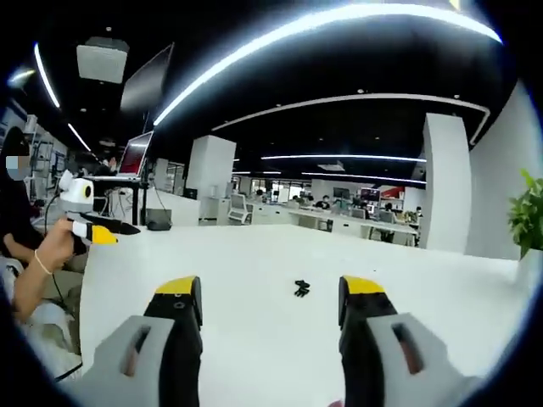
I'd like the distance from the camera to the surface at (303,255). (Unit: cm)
54.5 cm.
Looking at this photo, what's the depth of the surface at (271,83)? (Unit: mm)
2449 mm.
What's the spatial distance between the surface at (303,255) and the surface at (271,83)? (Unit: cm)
283.5 cm.
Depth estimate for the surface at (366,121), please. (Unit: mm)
2902 mm.
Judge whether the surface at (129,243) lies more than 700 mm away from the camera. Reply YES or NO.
NO.
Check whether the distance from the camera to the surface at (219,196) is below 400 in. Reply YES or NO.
YES.
